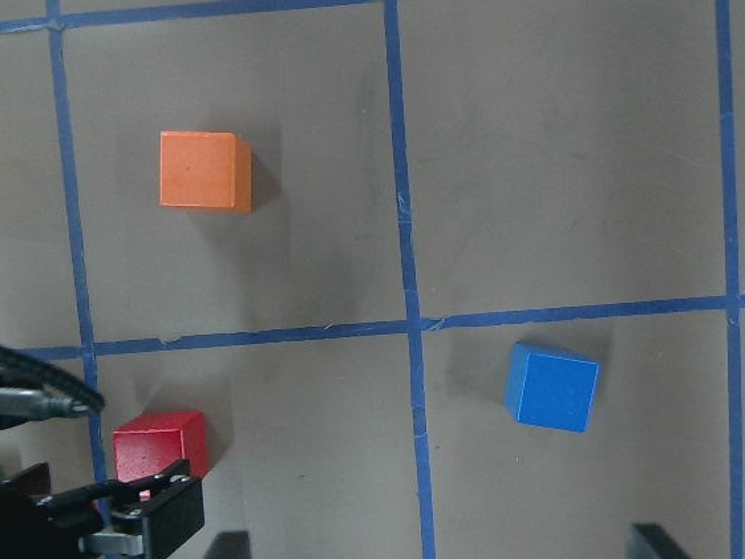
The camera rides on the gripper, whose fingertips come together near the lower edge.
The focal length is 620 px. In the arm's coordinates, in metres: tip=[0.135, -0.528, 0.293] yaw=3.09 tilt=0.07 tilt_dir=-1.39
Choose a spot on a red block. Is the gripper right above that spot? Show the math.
Red block: pixel (152, 441)
Spot straight below the gripper: (413, 378)
Error right in the picture ~ -0.179 m
Error up in the picture ~ -0.031 m
Picture right, in the arm's axes = (cos(yaw), sin(yaw)) = (cos(3.09), sin(3.09)) = (-0.999, 0.052)
Picture up, in the arm's axes = (-sin(yaw), cos(yaw)) = (-0.052, -0.999)
Move = error right * picture right + error up * picture up = -0.179 * (-0.999, 0.052) + (-0.031) * (-0.052, -0.999) = (0.180, 0.022) m
New position = tip + move = (0.135, -0.528) + (0.180, 0.022) = (0.315, -0.506) m
Length of the move = sqrt(0.180**2 + 0.022**2) = 0.181 m
Lined up (within 0.02 m)? 0.181 >= 0.02, so no
